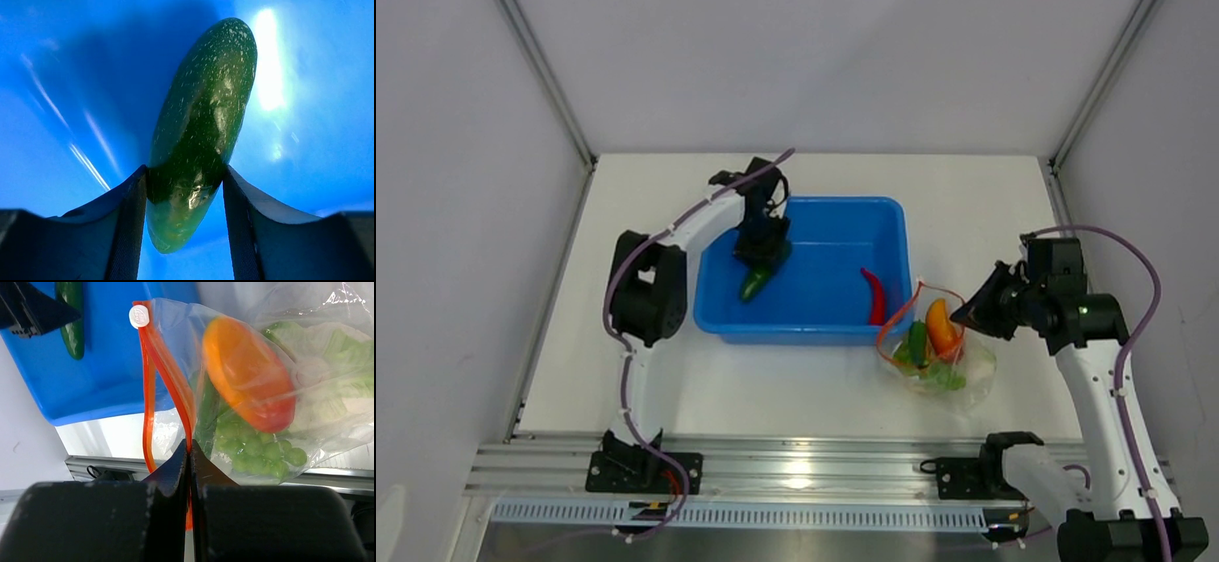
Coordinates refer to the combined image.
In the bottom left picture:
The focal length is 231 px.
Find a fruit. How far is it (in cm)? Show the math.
Location: (248, 375)
Endpoints: (223, 397), (274, 352)
Size in pixels = sqrt((274 - 223)^2 + (397 - 352)^2) = 68 px
True size ≈ 6.0 cm
Distance from the camera = focal length * true size / size in pixels = 231 * 6.0 / 68 = 20.4 cm
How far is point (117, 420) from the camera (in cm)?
56.2
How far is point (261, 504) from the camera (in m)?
0.032
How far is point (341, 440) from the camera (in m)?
0.221
